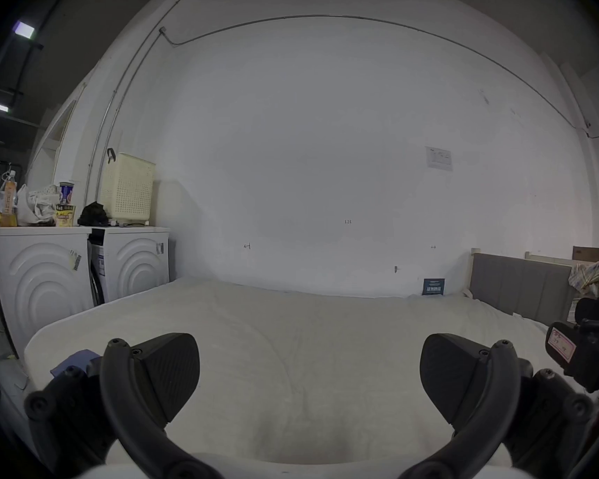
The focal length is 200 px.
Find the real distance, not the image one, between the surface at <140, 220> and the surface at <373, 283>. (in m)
1.733
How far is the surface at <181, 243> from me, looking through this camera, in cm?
139.1
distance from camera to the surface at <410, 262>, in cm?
117.4
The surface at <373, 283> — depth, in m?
1.207
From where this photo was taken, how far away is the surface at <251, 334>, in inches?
24.8
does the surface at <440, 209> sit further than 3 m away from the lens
No
